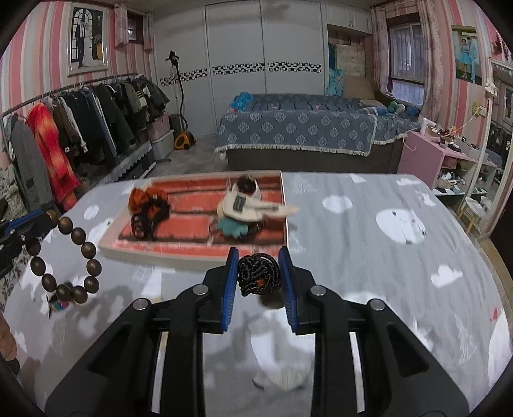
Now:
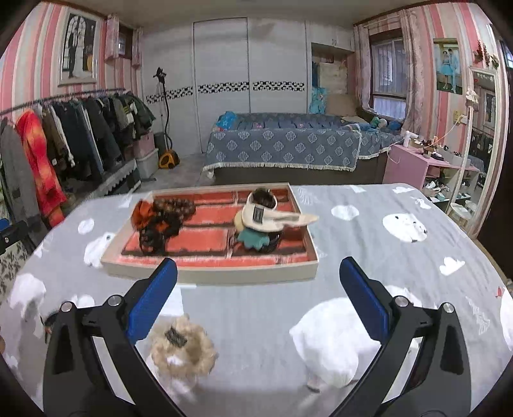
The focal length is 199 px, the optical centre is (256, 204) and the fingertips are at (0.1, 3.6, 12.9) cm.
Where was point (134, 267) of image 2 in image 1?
[124, 252]
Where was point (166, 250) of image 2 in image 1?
[155, 236]
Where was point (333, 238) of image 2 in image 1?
[317, 231]
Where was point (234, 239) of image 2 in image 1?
[214, 227]
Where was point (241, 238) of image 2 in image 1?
[220, 226]
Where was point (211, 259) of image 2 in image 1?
[193, 247]
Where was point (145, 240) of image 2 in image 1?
[138, 226]
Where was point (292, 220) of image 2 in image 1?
[272, 211]
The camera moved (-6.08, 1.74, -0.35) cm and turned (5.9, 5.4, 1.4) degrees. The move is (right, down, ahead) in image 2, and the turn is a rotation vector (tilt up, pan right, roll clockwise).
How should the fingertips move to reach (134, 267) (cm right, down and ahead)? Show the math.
Same point in image 1: (124, 252)
Lens distortion: too large to triangulate
Estimated depth ≈ 23.4 cm
Right of the camera ≈ -17.4 cm
Down from the camera ≈ 9.0 cm
Offset = (right, down, depth) - fingertips = (-17.4, 9.0, 23.4) - (0.1, 3.6, 12.9) = (-17.5, 5.4, 10.5) cm
Between the fingers? no
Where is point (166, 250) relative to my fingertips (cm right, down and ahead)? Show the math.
Same point in image 1: (155, 236)
Lens distortion: too large to triangulate
Estimated depth ≈ 31.0 cm
Right of the camera ≈ -15.5 cm
Down from the camera ≈ 8.0 cm
Offset = (right, down, depth) - fingertips = (-15.5, 8.0, 31.0) - (0.1, 3.6, 12.9) = (-15.6, 4.4, 18.1) cm
Between the fingers? no
